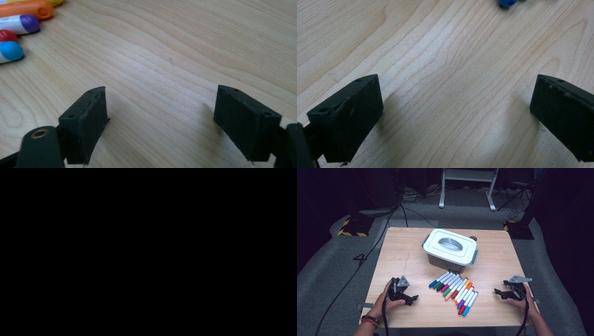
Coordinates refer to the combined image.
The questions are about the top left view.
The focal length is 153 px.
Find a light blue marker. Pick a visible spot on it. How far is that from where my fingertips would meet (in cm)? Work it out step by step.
Where the fingertips would meet: at (160, 93), depth ≈ 11.2 cm
Light blue marker: at (10, 52), depth ≈ 11.9 cm
Forward = object depth - fingertip depth = 11.9 - 11.2 = 0.7 cm
Right of the fingertips ≈ -11.7 cm
Down from the fingertips ≈ -3.2 cm
Straight-line distance = √(forward² + right² + down²) = √(0.7² + (-11.7)² + (-3.2)²) = 12.1 cm
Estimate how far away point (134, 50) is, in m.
0.132
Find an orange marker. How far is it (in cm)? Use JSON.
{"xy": [26, 10], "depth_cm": 13.7}
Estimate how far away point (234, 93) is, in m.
0.076
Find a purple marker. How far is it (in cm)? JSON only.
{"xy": [21, 24], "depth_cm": 12.9}
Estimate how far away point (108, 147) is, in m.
0.095
